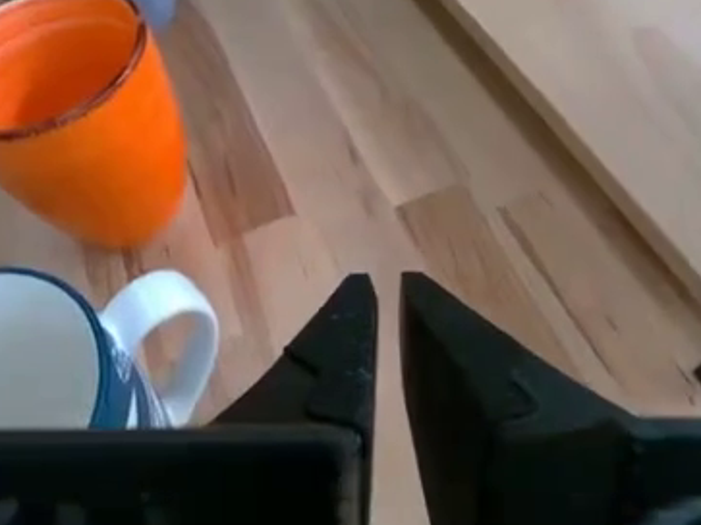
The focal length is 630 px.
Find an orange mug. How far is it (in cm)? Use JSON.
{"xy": [51, 93], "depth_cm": 29.0}
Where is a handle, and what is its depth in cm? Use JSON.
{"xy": [161, 296], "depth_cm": 18.6}
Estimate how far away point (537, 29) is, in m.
0.31
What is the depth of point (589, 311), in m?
0.27
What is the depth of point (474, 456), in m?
0.07
